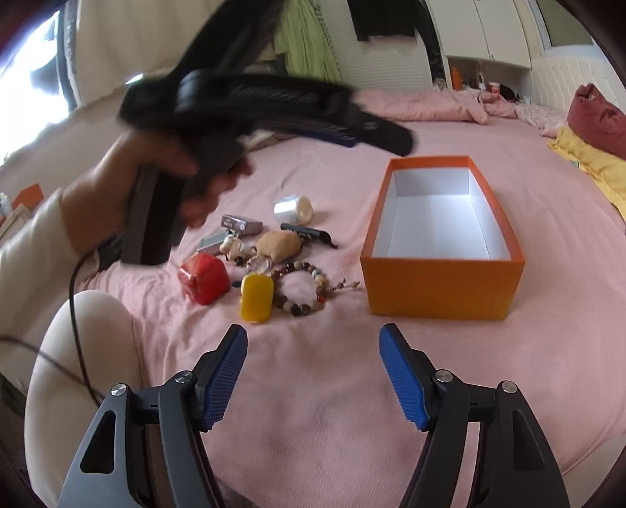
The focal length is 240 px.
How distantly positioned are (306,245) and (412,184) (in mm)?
195

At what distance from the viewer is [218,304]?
27.1cm

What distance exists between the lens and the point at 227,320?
24.7 centimetres

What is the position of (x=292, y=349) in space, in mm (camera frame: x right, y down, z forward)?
(-18, 73, 202)

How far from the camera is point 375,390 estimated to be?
0.503 ft

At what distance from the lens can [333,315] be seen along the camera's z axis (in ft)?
0.722

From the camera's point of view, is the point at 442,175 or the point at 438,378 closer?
the point at 438,378

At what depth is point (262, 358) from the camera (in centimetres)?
20.0

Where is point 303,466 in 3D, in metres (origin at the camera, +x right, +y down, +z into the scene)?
(-0.006, 0.135, 0.120)

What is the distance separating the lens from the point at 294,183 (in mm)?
519

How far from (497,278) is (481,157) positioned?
47.7cm

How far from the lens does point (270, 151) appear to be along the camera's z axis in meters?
0.883

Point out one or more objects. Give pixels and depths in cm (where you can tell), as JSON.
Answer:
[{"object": "black pen-like stick", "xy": [309, 233], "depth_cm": 29.9}, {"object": "box", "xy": [442, 289], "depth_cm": 16.2}, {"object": "bead bracelet", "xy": [301, 291]}, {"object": "tan pouch", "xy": [280, 244], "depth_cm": 28.7}, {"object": "yellow case", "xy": [257, 299], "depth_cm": 22.7}, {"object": "tape roll", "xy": [294, 209], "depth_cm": 33.8}]

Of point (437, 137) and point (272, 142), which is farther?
point (272, 142)

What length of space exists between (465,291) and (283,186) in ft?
1.490

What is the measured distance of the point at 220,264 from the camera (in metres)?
0.276

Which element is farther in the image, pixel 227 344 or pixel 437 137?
pixel 437 137

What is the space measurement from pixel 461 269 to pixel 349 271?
0.131 metres
